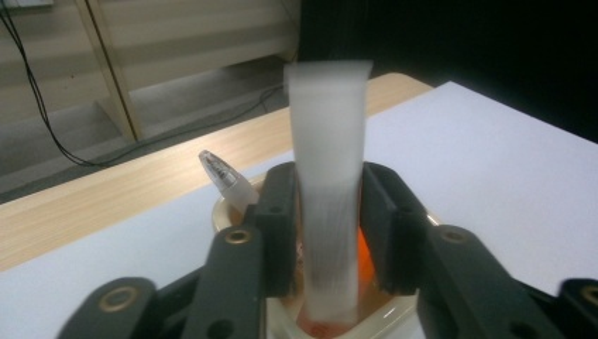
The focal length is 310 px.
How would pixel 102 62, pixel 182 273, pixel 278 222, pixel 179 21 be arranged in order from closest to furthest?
pixel 278 222
pixel 182 273
pixel 102 62
pixel 179 21

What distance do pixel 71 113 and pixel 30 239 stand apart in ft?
5.059

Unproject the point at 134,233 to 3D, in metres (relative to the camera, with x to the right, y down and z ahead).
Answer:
(-0.127, 0.050, 0.235)

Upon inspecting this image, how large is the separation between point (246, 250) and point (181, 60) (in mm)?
1449

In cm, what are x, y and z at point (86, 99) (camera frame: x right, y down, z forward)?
(-80.2, -26.2, 114.9)

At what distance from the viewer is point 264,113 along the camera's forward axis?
1610 mm

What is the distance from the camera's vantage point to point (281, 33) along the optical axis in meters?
1.645

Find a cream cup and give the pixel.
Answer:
(395, 314)

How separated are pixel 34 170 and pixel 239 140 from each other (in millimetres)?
1250

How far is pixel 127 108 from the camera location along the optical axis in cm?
126.2

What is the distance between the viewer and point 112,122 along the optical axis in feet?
4.756

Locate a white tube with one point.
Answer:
(327, 175)

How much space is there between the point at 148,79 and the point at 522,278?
54.80 inches

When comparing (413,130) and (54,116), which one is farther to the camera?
(54,116)

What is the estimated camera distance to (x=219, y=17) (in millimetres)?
1361

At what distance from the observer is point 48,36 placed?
0.979m

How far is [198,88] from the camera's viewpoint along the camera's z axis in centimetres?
175.5

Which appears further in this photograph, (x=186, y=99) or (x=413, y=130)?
(x=186, y=99)

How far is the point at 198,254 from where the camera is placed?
22.5 centimetres
